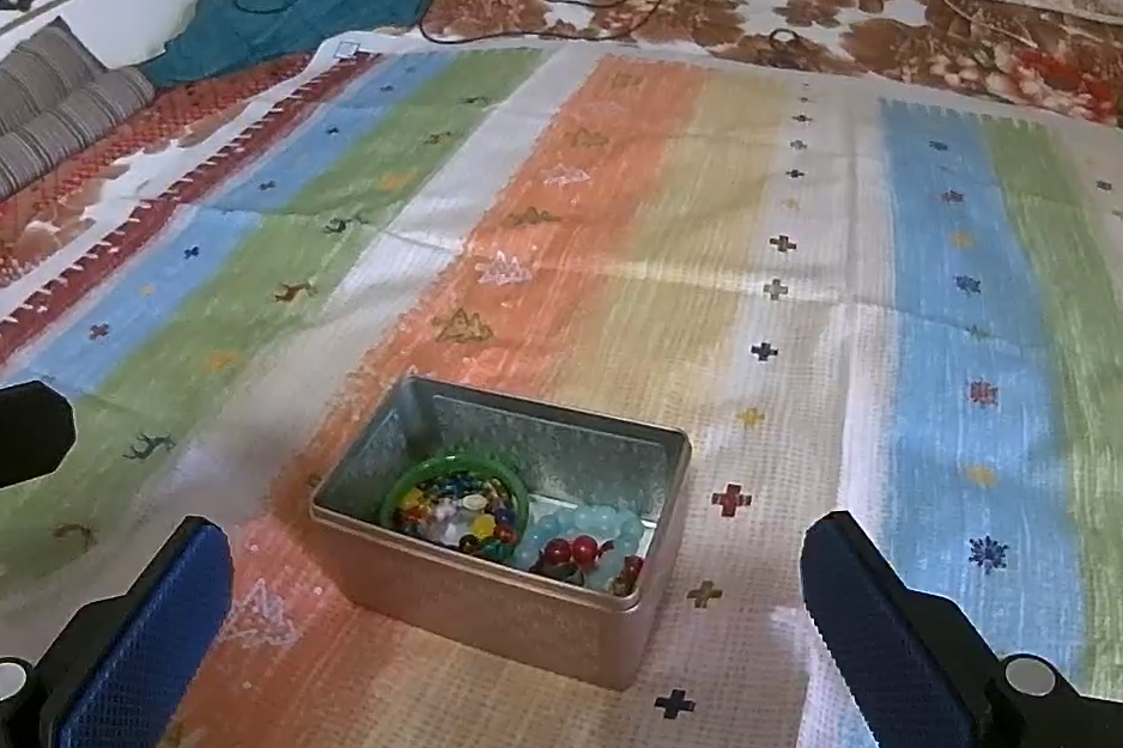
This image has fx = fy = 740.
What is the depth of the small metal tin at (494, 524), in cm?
33.4
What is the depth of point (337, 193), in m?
0.629
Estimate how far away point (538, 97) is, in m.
0.738
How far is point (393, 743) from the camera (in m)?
0.260
